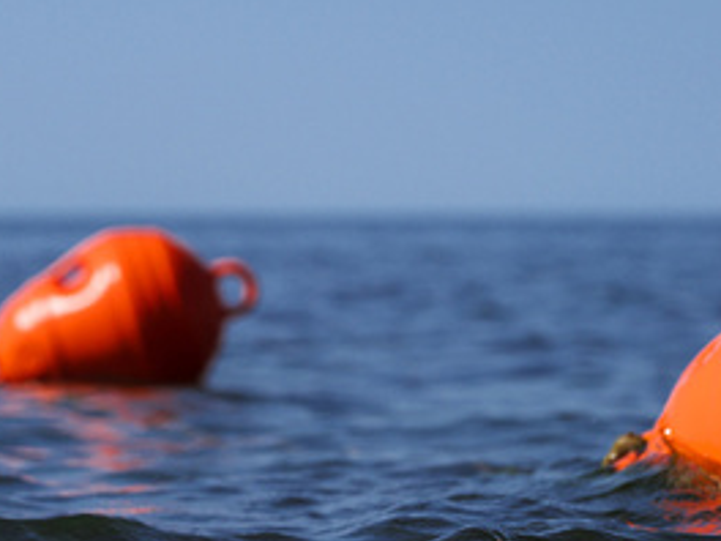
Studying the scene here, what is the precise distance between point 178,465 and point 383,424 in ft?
6.02

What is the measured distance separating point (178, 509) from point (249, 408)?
3620 millimetres

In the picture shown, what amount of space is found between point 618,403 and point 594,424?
1.05 meters

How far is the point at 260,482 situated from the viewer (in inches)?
256

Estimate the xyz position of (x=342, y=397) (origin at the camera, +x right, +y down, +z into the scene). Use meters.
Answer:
(-0.10, 0.74, 10.00)

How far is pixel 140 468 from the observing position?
22.6ft

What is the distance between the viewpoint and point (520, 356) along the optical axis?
12372 mm

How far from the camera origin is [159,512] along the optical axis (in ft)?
18.4

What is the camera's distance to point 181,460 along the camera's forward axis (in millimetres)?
7178

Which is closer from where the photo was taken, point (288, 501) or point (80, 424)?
point (288, 501)

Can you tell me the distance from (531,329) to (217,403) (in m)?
6.18

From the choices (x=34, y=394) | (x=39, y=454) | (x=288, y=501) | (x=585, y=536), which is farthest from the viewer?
(x=34, y=394)

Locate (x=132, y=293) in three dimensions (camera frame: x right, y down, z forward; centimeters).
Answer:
(-127, 12, 963)

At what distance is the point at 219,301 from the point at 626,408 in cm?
257

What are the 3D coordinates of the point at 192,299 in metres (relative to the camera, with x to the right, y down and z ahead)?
(-0.95, 0.16, 9.79)

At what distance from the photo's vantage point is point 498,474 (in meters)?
6.53

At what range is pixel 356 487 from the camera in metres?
6.32

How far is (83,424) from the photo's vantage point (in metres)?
8.44

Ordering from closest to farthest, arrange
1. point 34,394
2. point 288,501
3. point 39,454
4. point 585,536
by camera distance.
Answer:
point 585,536
point 288,501
point 39,454
point 34,394

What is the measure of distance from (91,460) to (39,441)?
76 cm

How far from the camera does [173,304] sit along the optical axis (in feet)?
31.9

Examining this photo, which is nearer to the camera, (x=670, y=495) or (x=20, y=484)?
(x=670, y=495)
